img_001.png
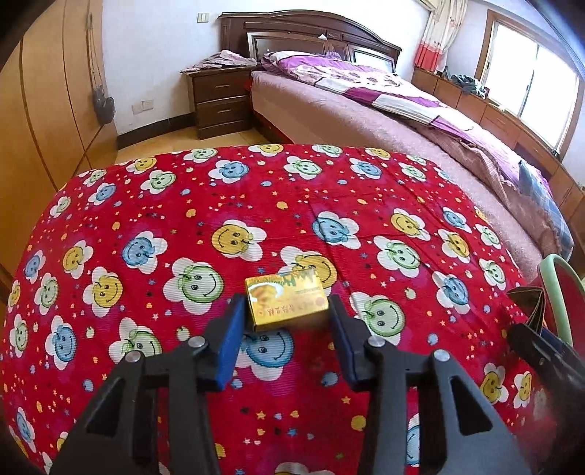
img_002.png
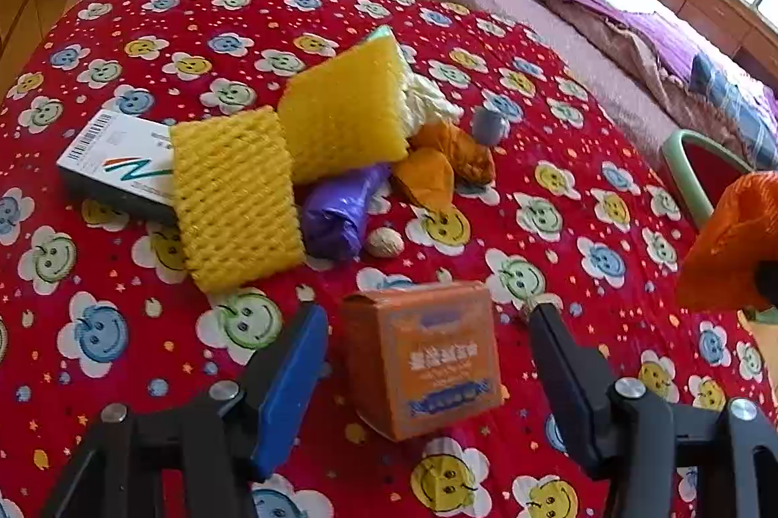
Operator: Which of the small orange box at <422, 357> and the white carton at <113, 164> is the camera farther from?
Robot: the white carton
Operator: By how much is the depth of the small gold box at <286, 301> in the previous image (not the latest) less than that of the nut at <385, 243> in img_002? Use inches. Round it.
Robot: 4 inches
